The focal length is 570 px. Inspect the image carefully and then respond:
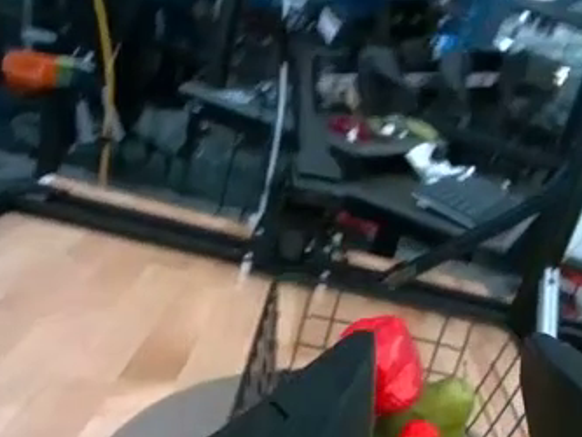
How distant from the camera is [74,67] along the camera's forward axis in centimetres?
250.0

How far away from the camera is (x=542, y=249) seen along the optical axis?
0.814 m

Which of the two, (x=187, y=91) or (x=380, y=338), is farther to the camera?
(x=187, y=91)

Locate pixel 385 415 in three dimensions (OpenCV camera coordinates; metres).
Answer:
(0.076, 0.159, 0.443)

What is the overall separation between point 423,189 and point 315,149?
0.525 m

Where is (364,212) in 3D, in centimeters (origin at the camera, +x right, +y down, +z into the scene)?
(16.5, -1.3, 124.7)

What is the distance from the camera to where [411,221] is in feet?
3.891

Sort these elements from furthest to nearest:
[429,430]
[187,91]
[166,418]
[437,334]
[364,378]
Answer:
1. [187,91]
2. [437,334]
3. [166,418]
4. [429,430]
5. [364,378]

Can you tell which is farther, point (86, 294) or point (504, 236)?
point (504, 236)

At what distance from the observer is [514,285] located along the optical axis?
0.910 meters

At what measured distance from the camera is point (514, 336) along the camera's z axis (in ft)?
2.773

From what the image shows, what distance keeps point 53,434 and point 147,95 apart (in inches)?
116.77

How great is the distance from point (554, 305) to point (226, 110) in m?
0.899

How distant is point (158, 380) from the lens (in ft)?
1.832

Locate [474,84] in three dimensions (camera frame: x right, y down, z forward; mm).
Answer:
(175, -128, 526)

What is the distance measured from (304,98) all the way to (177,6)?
2551 mm

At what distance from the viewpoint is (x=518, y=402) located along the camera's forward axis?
65.1cm

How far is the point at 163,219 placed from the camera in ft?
3.039

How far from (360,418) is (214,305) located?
0.661m

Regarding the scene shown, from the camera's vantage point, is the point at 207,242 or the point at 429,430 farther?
the point at 207,242

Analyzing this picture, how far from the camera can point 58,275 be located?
2.352 feet

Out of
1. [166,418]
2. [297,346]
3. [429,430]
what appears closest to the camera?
[429,430]

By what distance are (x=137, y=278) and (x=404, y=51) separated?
1.426ft
